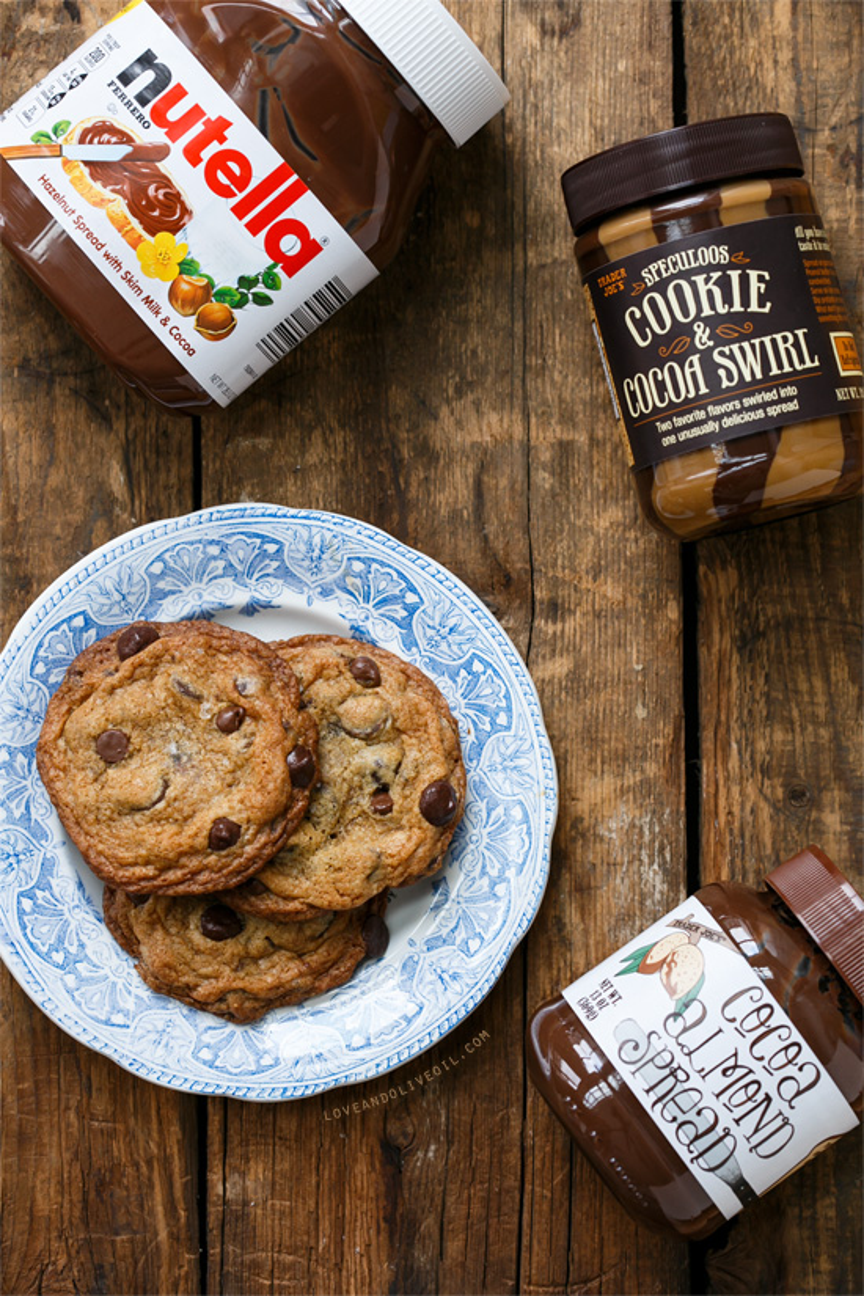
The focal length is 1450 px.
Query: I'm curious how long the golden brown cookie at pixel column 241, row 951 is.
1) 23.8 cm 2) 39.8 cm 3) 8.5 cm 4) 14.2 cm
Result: 3
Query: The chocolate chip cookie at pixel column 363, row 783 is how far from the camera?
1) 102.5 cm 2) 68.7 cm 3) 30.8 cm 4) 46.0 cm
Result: 4
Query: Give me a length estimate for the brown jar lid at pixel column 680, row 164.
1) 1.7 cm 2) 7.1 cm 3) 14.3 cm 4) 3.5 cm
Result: 2
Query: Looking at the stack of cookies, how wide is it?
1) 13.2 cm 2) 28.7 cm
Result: 1
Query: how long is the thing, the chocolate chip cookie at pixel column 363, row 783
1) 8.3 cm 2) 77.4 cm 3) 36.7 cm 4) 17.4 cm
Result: 1
